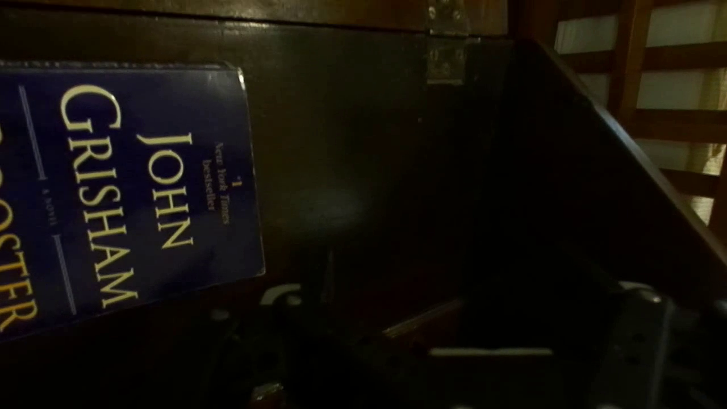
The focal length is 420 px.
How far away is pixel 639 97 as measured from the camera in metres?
0.710

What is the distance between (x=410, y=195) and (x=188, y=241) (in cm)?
17.6

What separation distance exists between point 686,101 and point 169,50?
77.2cm

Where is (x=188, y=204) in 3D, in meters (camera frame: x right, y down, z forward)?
(-0.086, -0.001, 0.201)

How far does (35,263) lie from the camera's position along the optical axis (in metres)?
0.171

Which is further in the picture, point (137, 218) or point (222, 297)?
point (222, 297)

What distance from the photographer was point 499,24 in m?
0.343

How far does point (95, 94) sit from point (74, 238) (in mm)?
62

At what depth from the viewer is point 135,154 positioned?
0.602 feet

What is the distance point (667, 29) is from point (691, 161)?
0.218m

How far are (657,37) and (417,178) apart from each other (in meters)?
0.603

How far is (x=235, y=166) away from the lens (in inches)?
8.28

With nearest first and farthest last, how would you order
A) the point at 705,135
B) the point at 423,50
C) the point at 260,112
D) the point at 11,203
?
the point at 11,203, the point at 260,112, the point at 423,50, the point at 705,135

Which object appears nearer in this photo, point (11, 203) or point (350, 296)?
point (11, 203)

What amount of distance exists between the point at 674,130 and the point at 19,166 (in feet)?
2.647

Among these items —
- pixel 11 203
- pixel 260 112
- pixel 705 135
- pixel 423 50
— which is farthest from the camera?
pixel 705 135

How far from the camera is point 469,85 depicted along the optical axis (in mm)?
337

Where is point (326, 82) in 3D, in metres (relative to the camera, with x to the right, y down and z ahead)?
(-0.026, -0.079, 0.265)

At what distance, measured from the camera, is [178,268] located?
206 mm

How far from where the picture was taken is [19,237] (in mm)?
166

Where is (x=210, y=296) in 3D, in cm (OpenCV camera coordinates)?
(-9.4, 5.4, 24.9)

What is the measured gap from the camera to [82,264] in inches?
7.14

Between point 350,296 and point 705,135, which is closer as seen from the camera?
point 350,296
